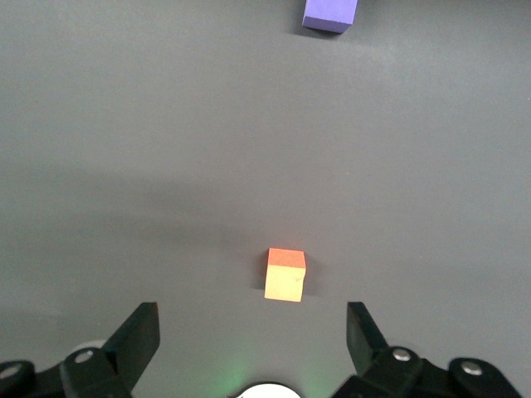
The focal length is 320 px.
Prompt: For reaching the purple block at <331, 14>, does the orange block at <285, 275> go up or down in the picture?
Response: up

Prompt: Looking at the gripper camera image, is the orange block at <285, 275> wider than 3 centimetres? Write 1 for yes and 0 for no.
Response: 1

